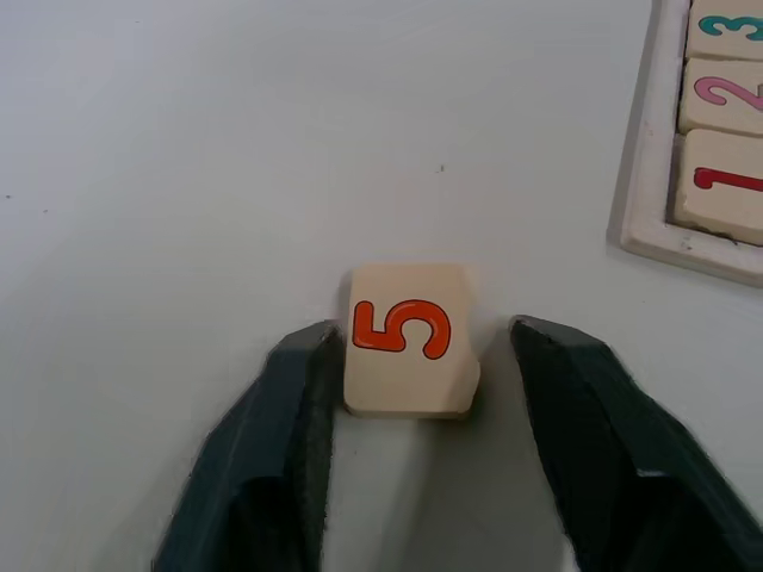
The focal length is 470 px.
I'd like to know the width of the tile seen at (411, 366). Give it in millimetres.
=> I'd estimate 26 mm.
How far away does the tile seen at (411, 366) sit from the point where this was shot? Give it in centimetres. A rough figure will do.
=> About 10 cm from the camera.
